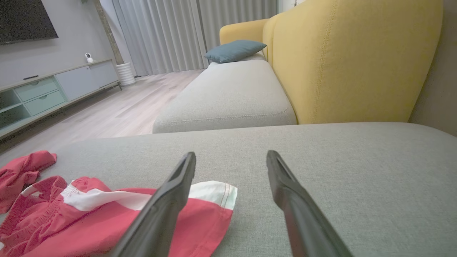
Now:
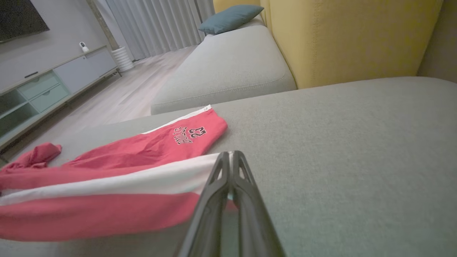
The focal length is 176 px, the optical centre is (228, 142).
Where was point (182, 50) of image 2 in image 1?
[185, 72]
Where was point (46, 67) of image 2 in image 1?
[48, 72]
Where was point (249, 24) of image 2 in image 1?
[251, 57]
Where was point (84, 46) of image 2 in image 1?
[89, 57]
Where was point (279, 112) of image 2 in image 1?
[287, 145]
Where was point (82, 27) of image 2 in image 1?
[90, 39]
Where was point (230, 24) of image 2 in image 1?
[235, 56]
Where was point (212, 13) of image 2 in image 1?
[217, 43]
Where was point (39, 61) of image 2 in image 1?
[42, 65]
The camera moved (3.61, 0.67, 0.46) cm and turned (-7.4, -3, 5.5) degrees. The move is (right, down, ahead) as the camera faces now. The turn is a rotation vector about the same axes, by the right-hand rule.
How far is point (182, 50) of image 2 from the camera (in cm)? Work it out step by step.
In image 1: (185, 72)
Lens distortion: small
With the camera's turn undone = (185, 72) rotated by (7.4, 3, -5.5) degrees = (184, 50)
Disparity in x = 184 - 182 = 2 px, too small to triangulate
Estimated depth ~ 331.6 cm
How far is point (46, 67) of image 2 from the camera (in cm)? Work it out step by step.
In image 1: (48, 72)
Lens distortion: too large to triangulate
Estimated depth ~ 209.6 cm
